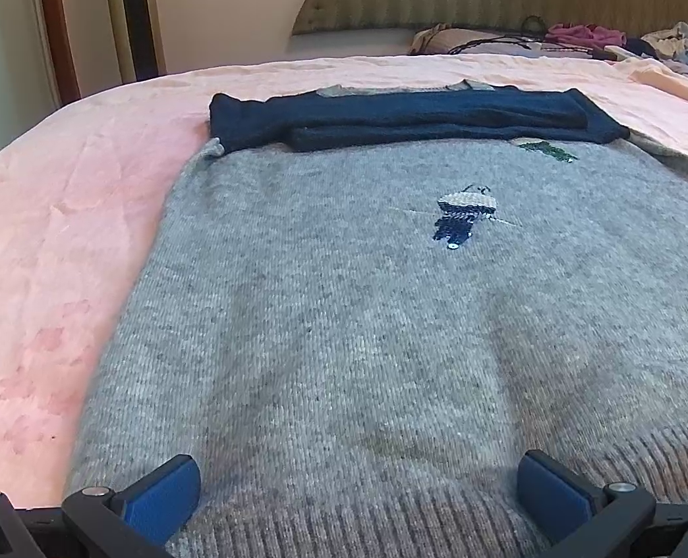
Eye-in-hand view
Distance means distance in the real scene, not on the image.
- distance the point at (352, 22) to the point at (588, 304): 57 inches
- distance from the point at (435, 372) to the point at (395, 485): 2 inches
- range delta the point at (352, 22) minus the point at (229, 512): 50 inches
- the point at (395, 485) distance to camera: 5 inches
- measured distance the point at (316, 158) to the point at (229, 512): 11 inches
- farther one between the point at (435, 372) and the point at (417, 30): The point at (417, 30)
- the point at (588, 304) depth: 8 inches
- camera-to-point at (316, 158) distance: 14 inches
